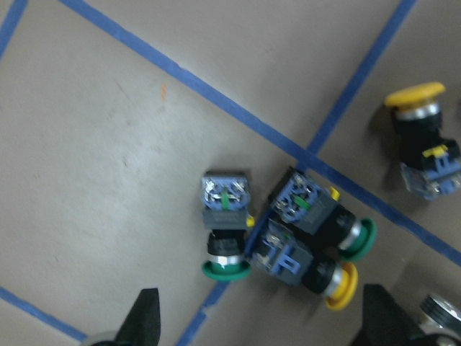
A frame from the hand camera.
The displacement from the fingertips to the yellow button at <415, 96> in the end-effector frame is 11.1 cm right, 10.2 cm up and 7.9 cm forward.
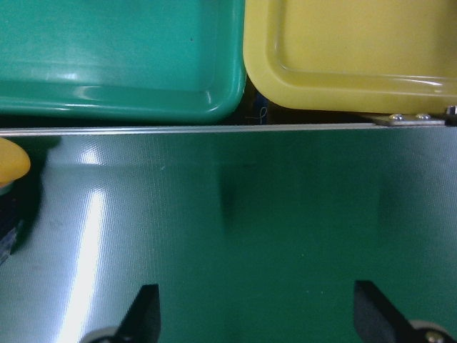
The displacement from the fingertips to the yellow button in the end-effector frame is 12.1 cm left, 6.2 cm up and 1.5 cm forward.
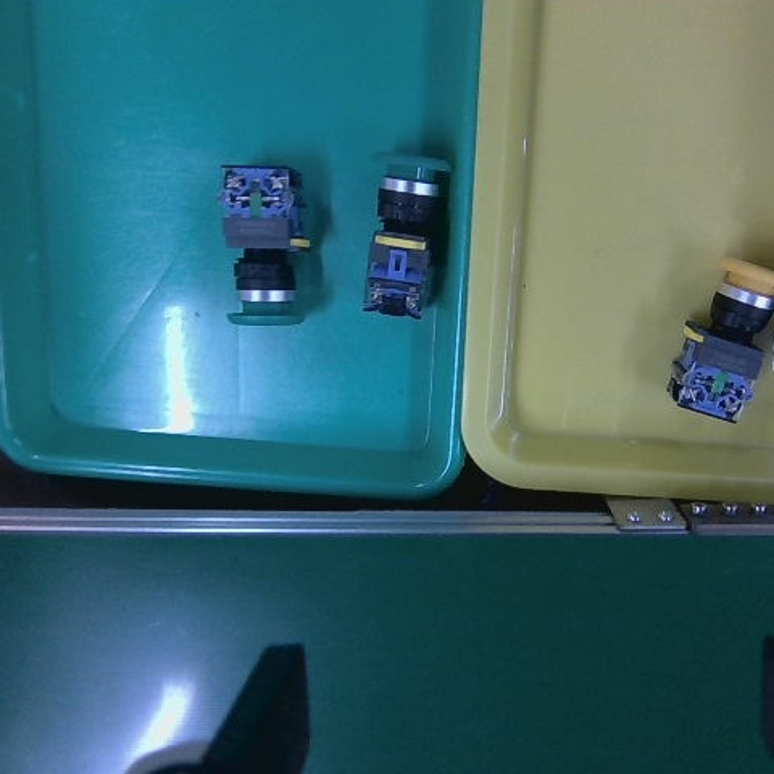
The displacement from the fingertips to the yellow tray at <658, 136> in the end-effector frame is 8.8 cm right, 16.6 cm up and 26.9 cm forward.
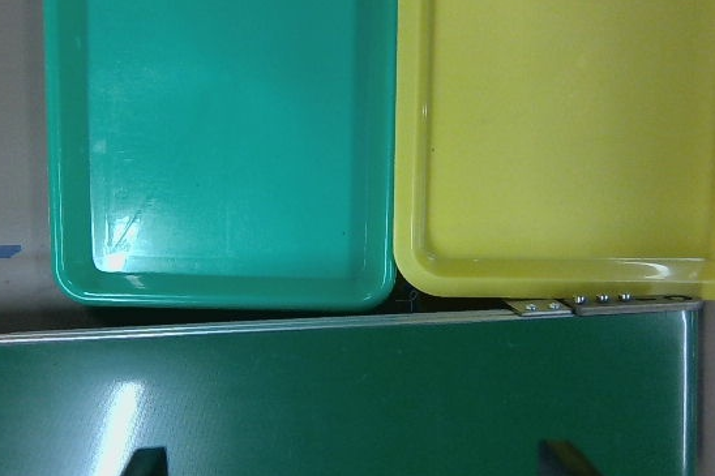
The displacement from the fingertips to the green tray at <221, 55> in the end-effector frame is 7.4 cm left, 16.0 cm up and 30.5 cm forward.
